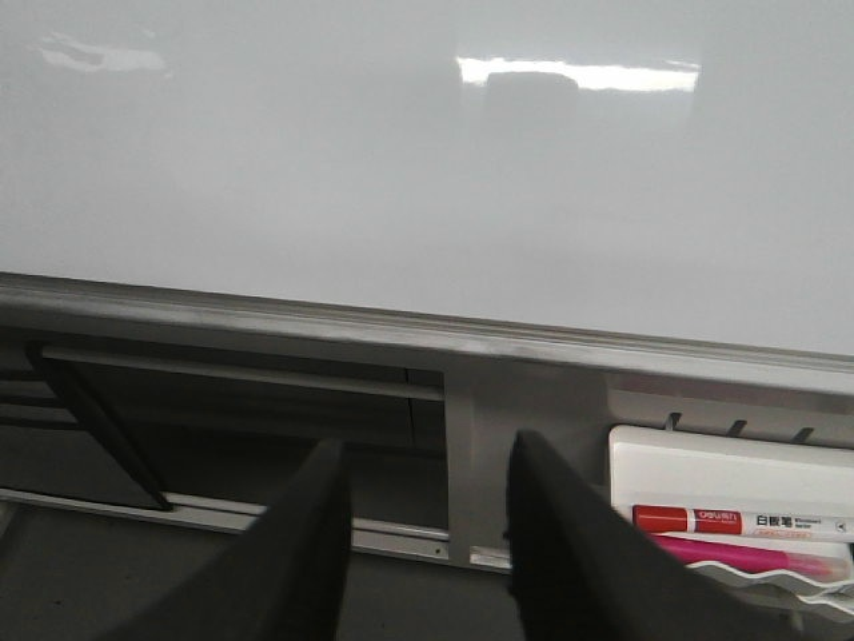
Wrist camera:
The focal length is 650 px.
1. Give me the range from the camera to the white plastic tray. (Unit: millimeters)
427 mm.
